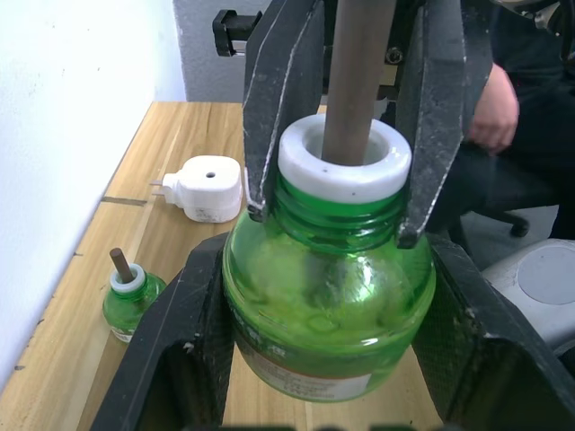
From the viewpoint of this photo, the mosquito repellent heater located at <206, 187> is 12.4 in away.
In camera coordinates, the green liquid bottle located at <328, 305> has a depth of 2.3 in.
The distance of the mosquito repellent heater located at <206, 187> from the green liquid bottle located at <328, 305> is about 10.6 in.
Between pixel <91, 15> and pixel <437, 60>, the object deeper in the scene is pixel <91, 15>.
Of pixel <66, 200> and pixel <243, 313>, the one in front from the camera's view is pixel <243, 313>.
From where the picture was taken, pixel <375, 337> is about 2.4 in away.
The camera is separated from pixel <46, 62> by 10.7 in.
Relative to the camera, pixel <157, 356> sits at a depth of 2.2 in.
